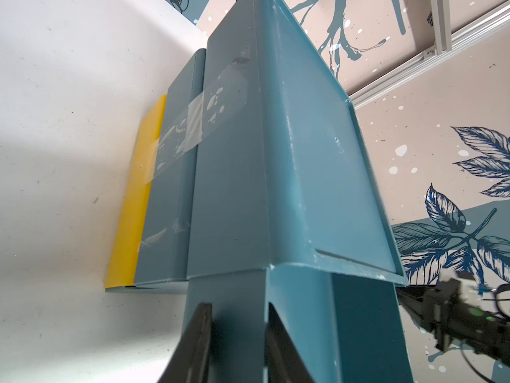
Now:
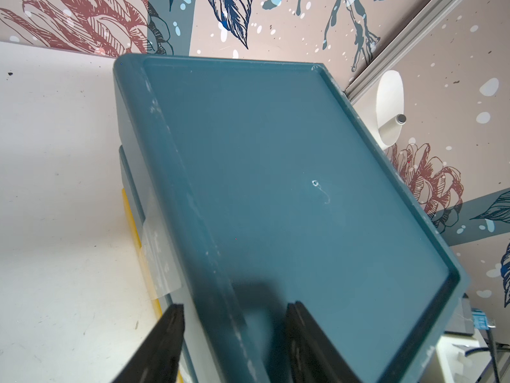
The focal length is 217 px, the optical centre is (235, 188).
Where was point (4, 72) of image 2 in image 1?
out of view
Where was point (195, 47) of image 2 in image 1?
[208, 13]
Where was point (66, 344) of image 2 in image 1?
[14, 182]
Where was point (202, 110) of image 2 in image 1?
out of view
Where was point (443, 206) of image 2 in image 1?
hidden
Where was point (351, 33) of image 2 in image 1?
hidden
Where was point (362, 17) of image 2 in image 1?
[336, 66]
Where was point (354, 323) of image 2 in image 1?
[330, 156]
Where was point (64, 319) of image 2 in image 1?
[19, 158]
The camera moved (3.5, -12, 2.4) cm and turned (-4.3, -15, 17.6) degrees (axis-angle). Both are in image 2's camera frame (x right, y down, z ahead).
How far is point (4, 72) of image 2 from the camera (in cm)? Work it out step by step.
Match in image 1: out of view, so can't triangulate
Estimated depth ≈ 31.8 cm
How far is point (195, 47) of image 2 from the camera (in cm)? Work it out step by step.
Match in image 1: (208, 13)
Lens distortion: small, but non-square pixels can throw off triangulation
Estimated depth ≈ 48.3 cm
